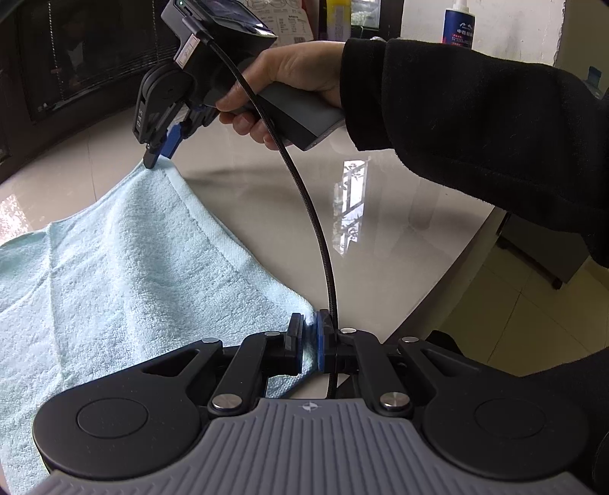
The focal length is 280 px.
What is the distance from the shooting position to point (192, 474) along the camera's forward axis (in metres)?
0.04

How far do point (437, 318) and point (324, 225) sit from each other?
0.12 m

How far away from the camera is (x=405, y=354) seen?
84 mm

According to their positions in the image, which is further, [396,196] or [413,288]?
[396,196]

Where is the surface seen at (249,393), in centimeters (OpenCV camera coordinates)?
(-1.6, 3.6, 6.4)

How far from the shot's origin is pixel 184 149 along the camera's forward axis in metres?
0.36

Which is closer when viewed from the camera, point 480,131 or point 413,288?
point 480,131

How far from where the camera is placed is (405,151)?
6.63 inches

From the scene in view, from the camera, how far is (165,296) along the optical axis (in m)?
0.17

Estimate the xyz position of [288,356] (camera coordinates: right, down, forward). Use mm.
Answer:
(-9, 38, 97)

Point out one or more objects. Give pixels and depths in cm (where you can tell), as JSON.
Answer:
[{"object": "bottle", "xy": [459, 23]}, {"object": "light blue towel", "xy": [126, 266], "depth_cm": 18.5}]

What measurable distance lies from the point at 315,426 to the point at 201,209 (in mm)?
224

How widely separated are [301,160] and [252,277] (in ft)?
0.60

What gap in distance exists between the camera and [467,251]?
0.733 ft

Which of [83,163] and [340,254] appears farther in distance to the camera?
[83,163]

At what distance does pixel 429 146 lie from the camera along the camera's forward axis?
0.512 ft

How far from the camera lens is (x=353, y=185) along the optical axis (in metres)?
0.29

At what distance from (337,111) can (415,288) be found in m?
0.13
